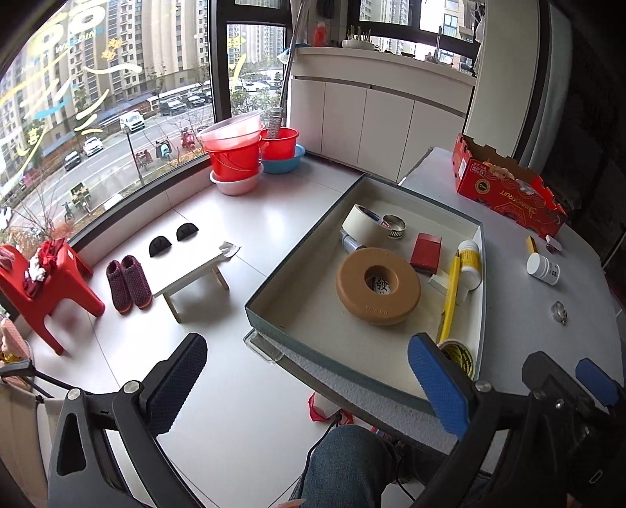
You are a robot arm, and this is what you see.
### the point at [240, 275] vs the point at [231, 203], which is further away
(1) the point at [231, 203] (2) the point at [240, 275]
1

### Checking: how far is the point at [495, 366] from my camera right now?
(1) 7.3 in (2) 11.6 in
1

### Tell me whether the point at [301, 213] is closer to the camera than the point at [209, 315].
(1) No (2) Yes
1

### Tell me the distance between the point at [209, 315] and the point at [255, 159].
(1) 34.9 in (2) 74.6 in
1

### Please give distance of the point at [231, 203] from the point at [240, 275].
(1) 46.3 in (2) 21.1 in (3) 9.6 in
2

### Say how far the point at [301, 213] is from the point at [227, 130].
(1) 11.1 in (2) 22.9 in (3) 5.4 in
2

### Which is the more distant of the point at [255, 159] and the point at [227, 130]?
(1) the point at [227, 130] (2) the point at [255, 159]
2

